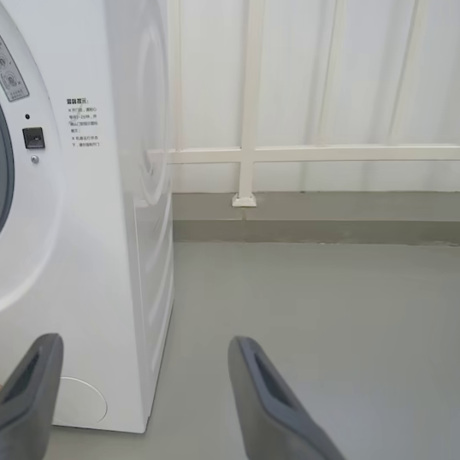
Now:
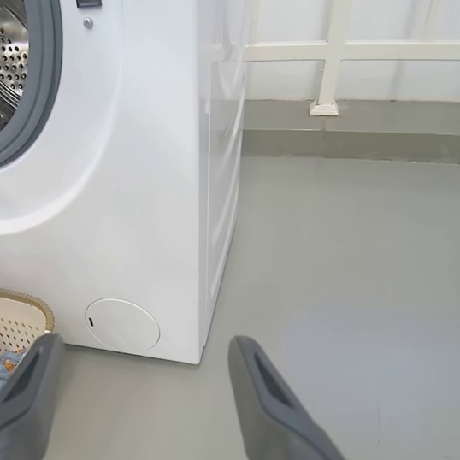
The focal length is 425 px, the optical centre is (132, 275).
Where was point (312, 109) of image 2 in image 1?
[234, 202]
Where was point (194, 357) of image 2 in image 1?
[140, 427]
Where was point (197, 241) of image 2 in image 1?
[131, 324]
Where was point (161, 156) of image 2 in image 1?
[97, 257]
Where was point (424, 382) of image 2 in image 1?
[337, 437]
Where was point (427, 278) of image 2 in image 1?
[336, 344]
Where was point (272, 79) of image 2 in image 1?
[200, 175]
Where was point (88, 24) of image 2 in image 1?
[35, 160]
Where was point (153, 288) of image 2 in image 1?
[97, 366]
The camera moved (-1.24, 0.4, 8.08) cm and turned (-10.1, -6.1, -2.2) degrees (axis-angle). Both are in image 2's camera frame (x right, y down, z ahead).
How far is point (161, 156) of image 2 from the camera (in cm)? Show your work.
Match in image 1: (97, 257)
Lens distortion: small
Corrected for the turn = (97, 257) rotated by (10.1, 6.1, 2.2) degrees = (144, 180)
Parallax in y = 180 - 156 = 24 px
Pixels from centre = 180 - 275 = -95 px
Depth = (focal length * move down - pixels from centre * move ahead) / parallax = (425 * 0.4 - (-95) * 8.08) / 24 = (170 - (-767.6)) / 24 = 937.6 / 24 = 39.1 cm
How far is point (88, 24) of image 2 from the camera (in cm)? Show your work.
Match in image 1: (35, 160)
Lens distortion: small
Corrected for the turn = (35, 160) rotated by (10.1, 6.1, 2.2) degrees = (83, 75)
Parallax in y = 75 - 24 = 51 px
Pixels from centre = 75 - 275 = -200 px
Depth = (focal length * move down - pixels from centre * move ahead) / parallax = (425 * 0.4 - (-200) * 8.08) / 51 = (170 - (-1616)) / 51 = 1786 / 51 = 35.0 cm
